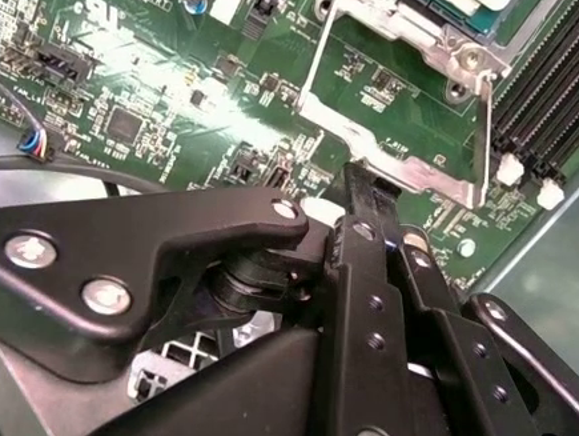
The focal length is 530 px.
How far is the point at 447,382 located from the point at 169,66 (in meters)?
0.15

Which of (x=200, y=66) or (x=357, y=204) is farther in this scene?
(x=200, y=66)

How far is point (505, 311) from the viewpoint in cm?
11.9

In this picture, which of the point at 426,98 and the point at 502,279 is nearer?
the point at 426,98

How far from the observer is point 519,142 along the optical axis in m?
0.20

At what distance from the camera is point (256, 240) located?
10.5 cm

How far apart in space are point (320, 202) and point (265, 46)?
7.2 cm

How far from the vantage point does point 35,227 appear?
0.247 ft

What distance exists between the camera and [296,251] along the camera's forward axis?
4.56 inches

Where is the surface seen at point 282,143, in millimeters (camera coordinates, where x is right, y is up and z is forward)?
(-2, 29, 204)

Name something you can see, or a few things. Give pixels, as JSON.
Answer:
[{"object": "cpu cover", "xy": [423, 171]}]

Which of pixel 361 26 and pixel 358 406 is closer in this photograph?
pixel 358 406

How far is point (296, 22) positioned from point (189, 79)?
0.04 m

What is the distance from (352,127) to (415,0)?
0.05 m

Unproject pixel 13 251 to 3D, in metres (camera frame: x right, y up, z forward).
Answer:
(-0.035, -0.004, 0.070)

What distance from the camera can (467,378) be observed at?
83 mm

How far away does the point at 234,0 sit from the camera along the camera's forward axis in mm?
164

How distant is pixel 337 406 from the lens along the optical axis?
66 millimetres
